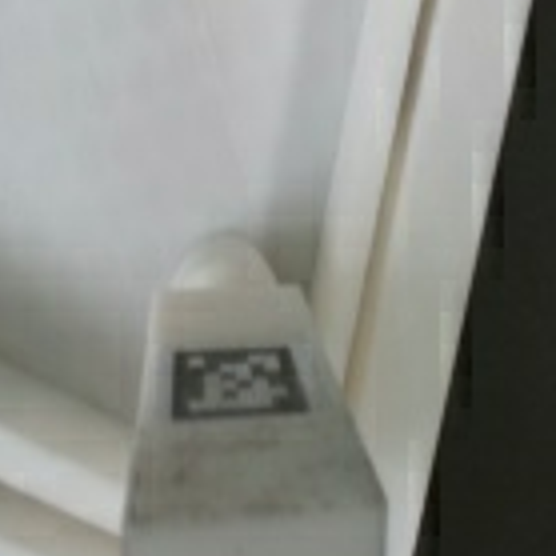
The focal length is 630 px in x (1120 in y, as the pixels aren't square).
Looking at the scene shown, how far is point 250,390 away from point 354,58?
0.278 ft

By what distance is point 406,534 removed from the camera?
15.2 cm

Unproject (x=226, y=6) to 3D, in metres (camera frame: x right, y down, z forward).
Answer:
(-0.013, -0.038, 0.160)

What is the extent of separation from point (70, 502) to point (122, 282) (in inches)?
1.41

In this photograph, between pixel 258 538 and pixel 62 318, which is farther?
pixel 62 318

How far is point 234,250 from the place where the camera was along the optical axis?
162 mm

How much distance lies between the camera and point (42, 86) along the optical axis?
6.18 inches

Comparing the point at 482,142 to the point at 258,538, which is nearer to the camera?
the point at 258,538

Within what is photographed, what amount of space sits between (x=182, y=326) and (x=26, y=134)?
65 mm

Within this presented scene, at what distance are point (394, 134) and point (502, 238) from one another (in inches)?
2.04

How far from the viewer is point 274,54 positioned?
16.2cm

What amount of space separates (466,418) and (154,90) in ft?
0.329

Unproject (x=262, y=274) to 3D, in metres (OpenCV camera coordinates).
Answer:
(-0.004, -0.001, 0.159)

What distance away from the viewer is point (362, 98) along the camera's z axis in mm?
157

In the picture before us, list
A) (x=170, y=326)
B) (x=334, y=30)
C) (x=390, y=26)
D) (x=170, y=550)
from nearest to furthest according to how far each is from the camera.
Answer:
(x=170, y=550)
(x=170, y=326)
(x=390, y=26)
(x=334, y=30)

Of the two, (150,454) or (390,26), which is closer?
(150,454)

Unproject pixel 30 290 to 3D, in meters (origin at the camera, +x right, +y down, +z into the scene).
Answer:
(-0.061, 0.002, 0.161)

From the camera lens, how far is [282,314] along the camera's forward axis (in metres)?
0.120

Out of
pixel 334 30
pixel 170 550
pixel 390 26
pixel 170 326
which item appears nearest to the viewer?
pixel 170 550

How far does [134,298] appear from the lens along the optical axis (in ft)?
0.538

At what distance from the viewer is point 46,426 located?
0.148 metres

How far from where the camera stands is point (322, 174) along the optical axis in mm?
167

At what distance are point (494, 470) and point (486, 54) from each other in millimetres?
75
